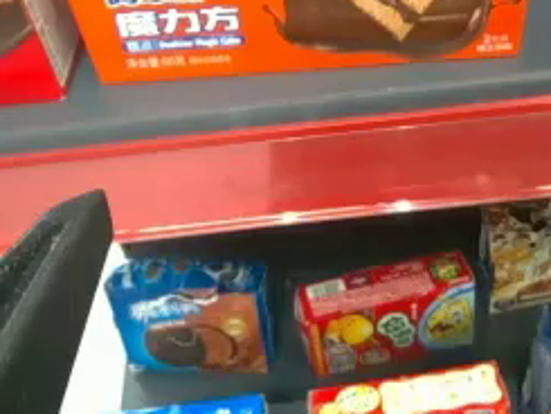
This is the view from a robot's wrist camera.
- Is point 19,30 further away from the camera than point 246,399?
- no
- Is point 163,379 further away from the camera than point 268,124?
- yes
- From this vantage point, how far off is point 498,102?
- ~24.5 centimetres
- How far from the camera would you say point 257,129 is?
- ~25.9 centimetres
